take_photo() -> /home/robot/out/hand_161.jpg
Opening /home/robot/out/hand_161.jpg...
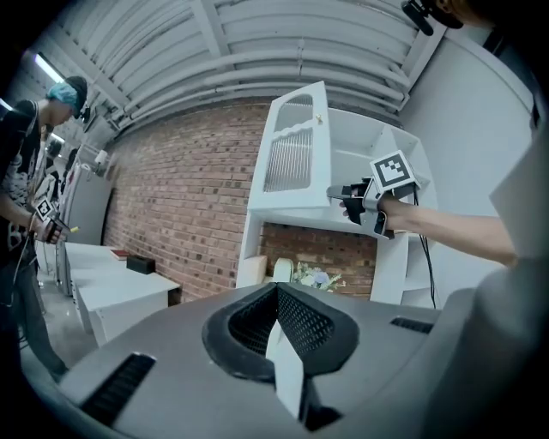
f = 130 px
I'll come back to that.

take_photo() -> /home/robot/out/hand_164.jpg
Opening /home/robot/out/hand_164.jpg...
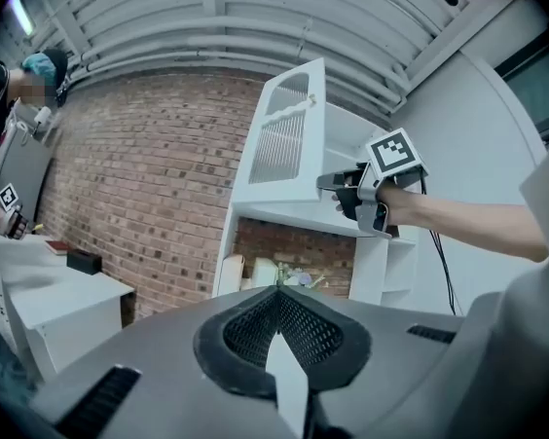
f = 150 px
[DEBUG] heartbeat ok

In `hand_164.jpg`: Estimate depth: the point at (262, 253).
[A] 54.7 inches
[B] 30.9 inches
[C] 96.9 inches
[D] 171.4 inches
B
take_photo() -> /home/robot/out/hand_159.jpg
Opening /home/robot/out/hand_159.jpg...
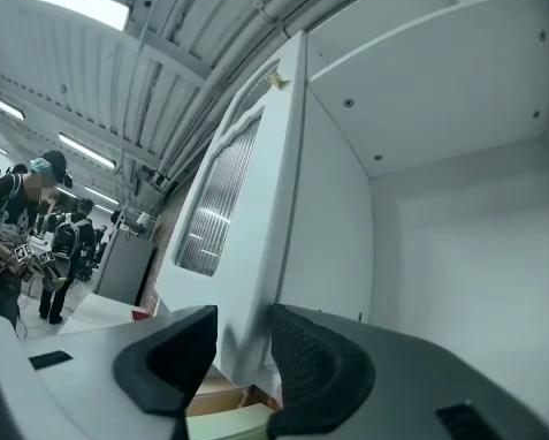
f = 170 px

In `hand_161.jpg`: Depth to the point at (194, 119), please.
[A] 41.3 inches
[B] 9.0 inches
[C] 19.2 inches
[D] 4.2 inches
A
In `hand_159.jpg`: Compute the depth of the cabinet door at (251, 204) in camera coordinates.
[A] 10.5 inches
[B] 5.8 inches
B
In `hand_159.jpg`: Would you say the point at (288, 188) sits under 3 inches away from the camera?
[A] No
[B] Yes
A
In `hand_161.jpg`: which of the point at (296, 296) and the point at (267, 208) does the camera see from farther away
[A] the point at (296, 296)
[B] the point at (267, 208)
B
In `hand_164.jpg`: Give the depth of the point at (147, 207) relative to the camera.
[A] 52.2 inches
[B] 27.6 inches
B
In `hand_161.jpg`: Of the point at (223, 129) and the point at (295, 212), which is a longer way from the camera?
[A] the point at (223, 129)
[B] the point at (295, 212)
A
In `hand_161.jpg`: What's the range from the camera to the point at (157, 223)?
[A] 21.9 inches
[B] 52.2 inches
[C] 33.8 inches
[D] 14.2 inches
C
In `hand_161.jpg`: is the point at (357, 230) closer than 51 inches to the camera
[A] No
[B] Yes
B
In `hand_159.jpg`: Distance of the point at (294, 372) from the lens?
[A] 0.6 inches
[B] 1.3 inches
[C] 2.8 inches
C
